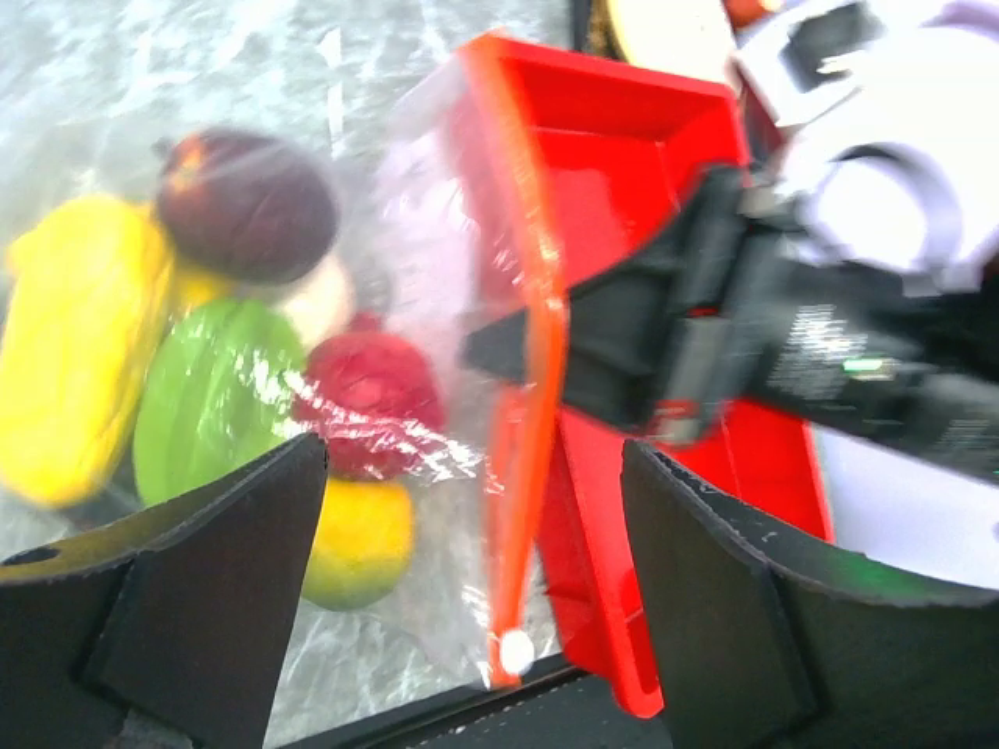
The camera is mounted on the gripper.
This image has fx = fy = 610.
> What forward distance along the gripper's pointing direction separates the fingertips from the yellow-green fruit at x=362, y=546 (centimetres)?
Around 2.4 cm to go.
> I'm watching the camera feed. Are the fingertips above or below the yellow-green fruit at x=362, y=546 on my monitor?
The fingertips appear above the yellow-green fruit at x=362, y=546 in the picture.
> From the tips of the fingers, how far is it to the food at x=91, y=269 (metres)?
Something like 0.176 m.
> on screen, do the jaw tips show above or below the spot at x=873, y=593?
The jaw tips appear above the spot at x=873, y=593 in the picture.
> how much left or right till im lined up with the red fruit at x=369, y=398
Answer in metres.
My estimate is 0.048 m left.
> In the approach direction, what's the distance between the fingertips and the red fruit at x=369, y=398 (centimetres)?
7.2 cm in the pointing direction.
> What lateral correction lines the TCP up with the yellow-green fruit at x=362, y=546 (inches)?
Close to 1.9 in left.
